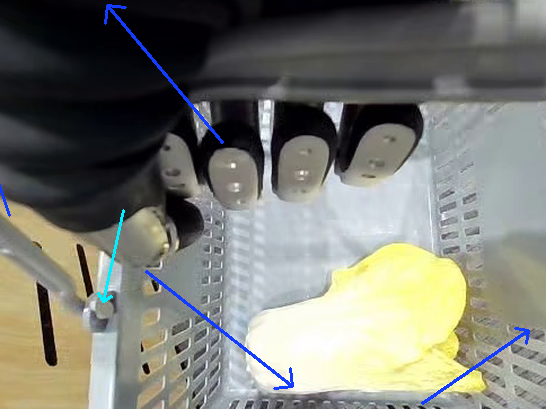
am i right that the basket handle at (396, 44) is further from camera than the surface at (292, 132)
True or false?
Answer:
False.
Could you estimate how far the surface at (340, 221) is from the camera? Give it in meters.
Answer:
About 0.323 m.
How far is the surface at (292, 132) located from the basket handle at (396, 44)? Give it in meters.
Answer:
About 0.033 m.
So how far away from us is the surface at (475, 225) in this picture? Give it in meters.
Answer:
About 0.263 m.
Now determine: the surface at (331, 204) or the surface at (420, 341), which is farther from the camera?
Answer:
The surface at (331, 204).
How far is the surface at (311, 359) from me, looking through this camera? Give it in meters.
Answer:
About 0.277 m.
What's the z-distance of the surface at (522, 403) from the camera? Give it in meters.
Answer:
About 0.216 m.
